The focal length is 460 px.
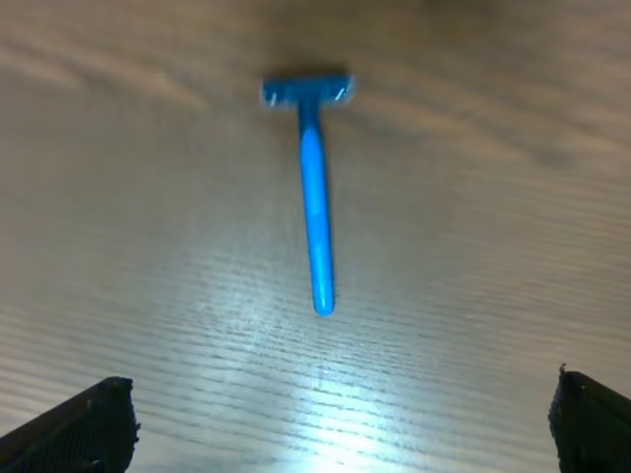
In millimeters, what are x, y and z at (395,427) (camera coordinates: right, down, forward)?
(43, 104, 246)

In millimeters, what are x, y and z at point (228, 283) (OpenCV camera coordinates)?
(-43, 24, 233)

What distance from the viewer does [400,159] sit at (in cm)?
22.0

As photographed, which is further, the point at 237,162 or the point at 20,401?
the point at 20,401

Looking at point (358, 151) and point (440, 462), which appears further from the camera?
point (440, 462)

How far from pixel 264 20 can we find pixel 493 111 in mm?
116

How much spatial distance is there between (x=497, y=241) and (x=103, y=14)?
0.216 meters

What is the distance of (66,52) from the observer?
21.5 cm

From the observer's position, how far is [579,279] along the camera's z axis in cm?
22.9

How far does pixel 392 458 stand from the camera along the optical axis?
0.250 meters

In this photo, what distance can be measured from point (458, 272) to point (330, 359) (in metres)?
0.080

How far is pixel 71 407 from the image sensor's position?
8.1 centimetres

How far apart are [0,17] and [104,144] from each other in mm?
71

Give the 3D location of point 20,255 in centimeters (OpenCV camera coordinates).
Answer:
(-14.7, 1.0, 23.4)

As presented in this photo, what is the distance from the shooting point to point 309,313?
235mm

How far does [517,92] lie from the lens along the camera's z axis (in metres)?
0.213

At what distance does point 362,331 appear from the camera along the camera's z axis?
0.237m

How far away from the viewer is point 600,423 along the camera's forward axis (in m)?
0.076

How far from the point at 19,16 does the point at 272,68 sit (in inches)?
4.62

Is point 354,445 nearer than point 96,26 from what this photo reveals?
No

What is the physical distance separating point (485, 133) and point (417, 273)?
0.076m
